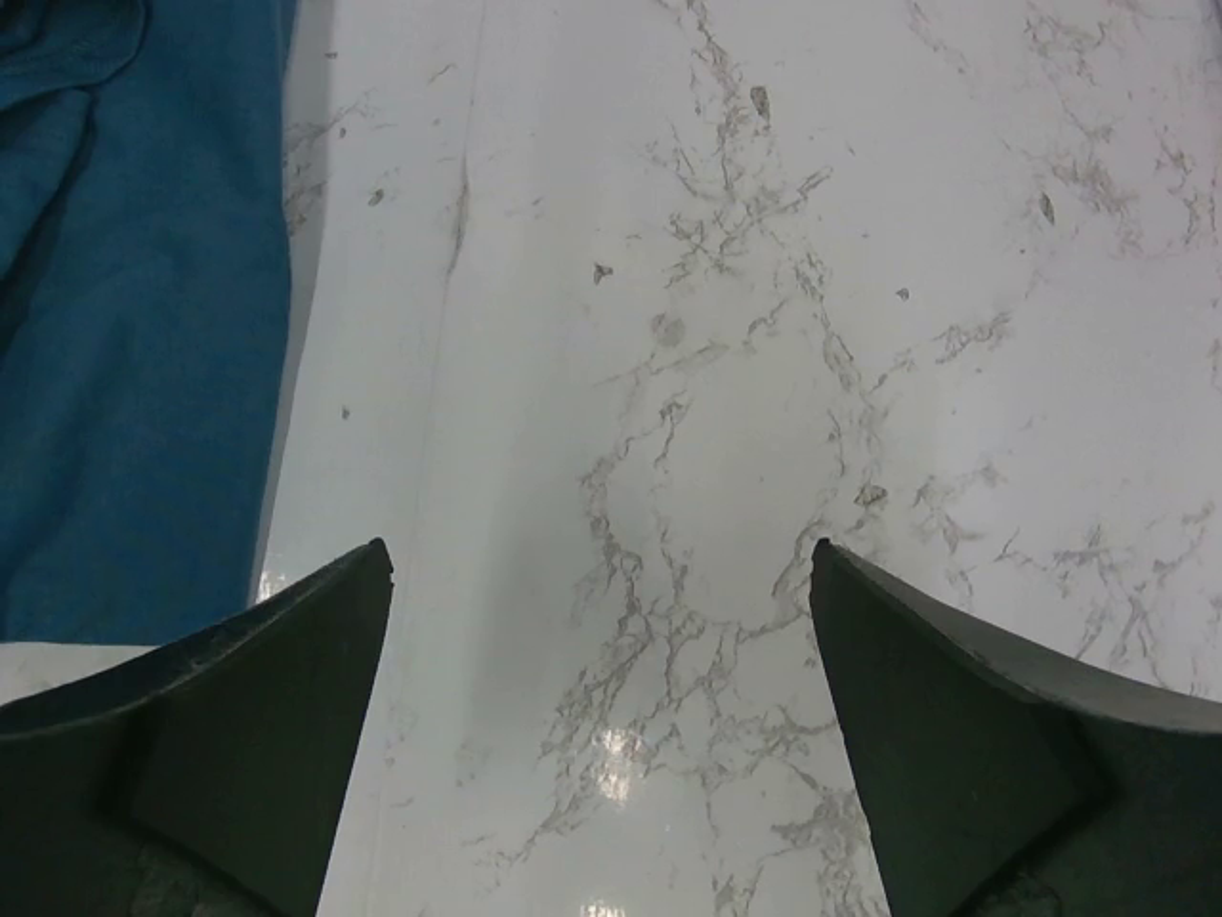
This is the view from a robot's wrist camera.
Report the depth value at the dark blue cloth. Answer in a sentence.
From the viewpoint of this photo, the dark blue cloth is 23.4 centimetres away.

